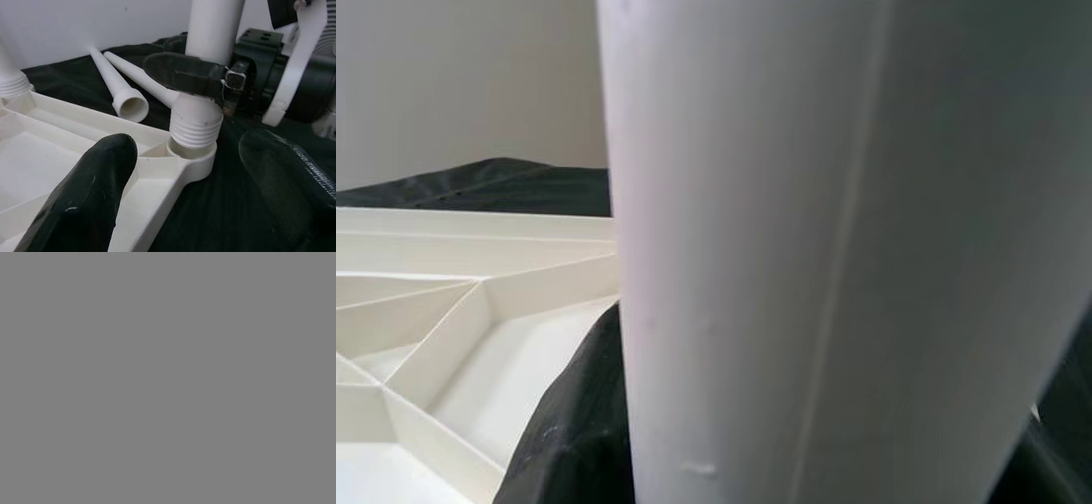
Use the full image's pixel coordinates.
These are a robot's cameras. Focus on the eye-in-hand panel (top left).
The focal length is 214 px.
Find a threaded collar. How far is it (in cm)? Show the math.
Pixel: (195, 123)
Endpoints: (170, 117), (220, 127)
Apparent size = sqrt((220 - 170)^2 + (127 - 117)^2) = 51 px
True size ≈ 5.3 cm
Distance from the camera = focal length * true size / apparent size = 214 * 5.3 / 51 = 22.2 cm
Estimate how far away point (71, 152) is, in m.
0.28
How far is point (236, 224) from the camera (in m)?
0.22
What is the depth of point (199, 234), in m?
0.21
